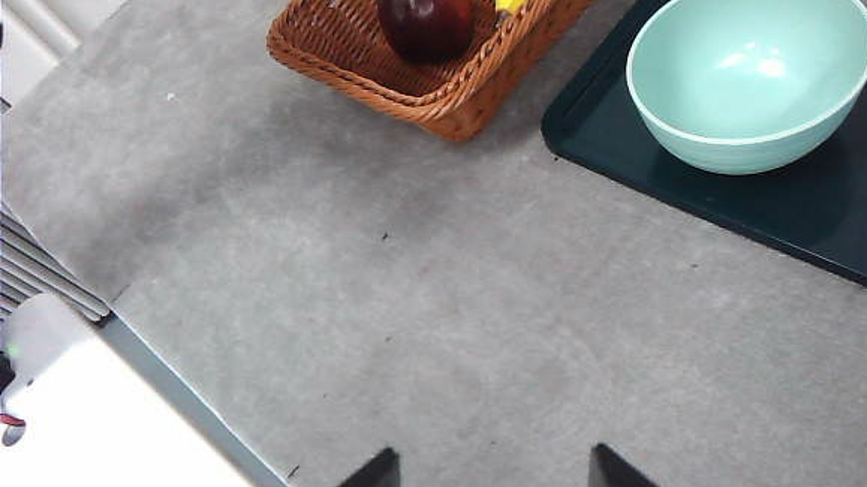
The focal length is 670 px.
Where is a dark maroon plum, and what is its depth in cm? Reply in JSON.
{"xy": [424, 9], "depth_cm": 45.5}
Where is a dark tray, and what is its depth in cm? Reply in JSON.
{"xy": [866, 207], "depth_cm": 34.7}
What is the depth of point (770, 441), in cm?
31.1
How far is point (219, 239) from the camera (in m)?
0.494
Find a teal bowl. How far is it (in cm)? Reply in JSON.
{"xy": [750, 68], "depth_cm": 40.1}
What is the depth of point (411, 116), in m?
0.402
